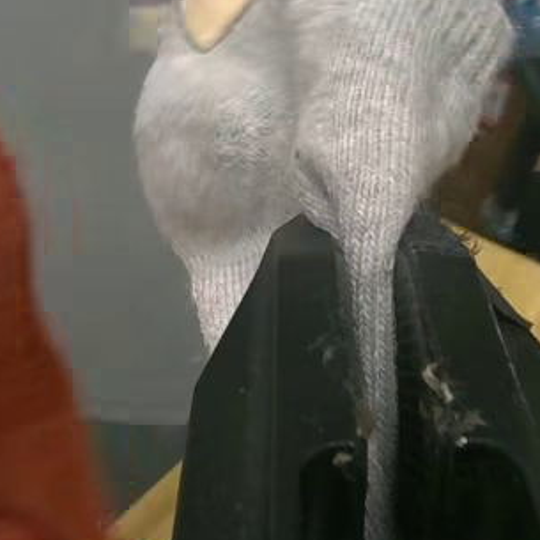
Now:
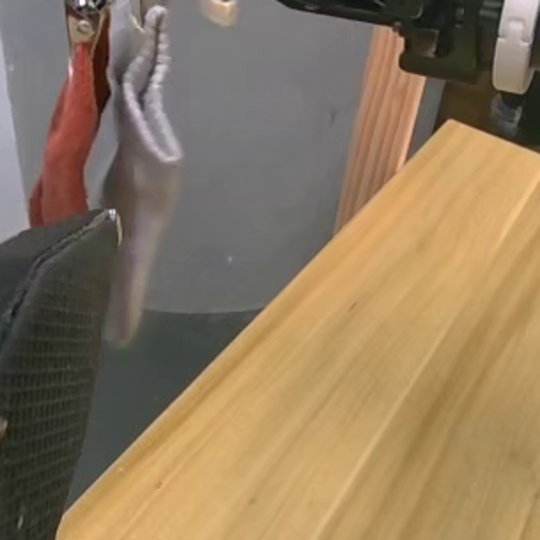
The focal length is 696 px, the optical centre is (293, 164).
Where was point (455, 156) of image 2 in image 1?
hidden
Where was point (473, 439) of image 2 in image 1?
out of view
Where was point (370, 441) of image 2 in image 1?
out of view
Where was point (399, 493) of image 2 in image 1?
out of view
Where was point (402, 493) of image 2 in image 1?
out of view
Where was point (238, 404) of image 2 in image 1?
out of view
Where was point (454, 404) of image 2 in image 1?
out of view
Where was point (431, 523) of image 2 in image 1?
out of view
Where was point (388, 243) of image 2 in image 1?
hidden
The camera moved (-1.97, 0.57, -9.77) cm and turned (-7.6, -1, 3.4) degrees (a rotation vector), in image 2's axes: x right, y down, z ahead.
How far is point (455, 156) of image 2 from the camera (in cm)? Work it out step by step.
Same point in image 1: hidden, so can't triangulate
Depth by eye ≈ 57.7 cm
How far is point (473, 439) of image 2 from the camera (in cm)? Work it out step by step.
Same point in image 1: out of view, so can't triangulate
Depth by eye ≈ 35.9 cm
